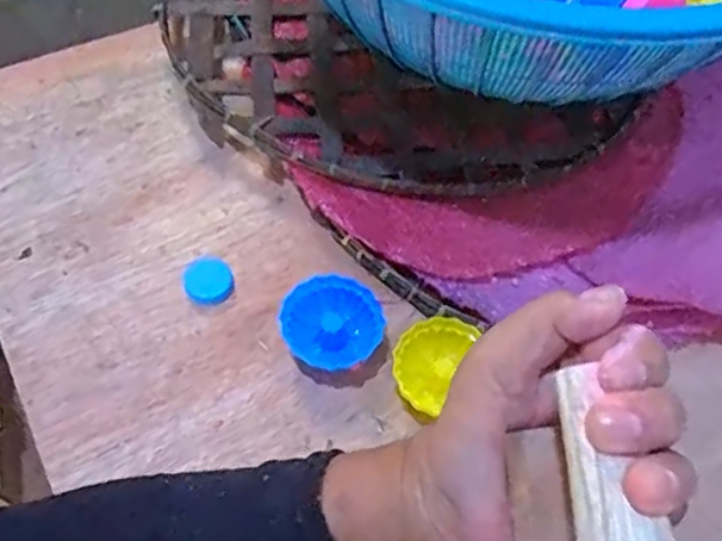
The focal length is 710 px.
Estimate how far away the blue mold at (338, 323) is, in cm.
44.0
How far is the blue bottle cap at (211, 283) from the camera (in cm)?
46.4
